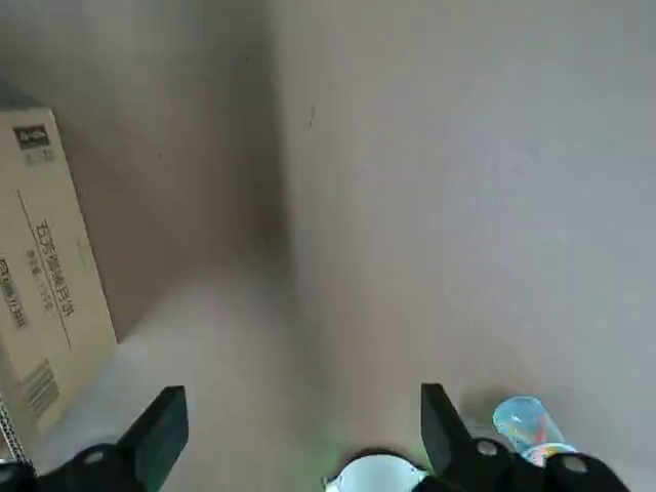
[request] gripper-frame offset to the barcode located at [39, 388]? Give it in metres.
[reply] 0.303 m left; 0.127 m down; 0.252 m forward
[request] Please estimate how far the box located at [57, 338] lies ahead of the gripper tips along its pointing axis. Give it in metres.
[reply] 0.291 m
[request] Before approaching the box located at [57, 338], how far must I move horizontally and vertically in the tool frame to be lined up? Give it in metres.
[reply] 0.307 m left; 0.085 m down
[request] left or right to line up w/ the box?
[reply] left
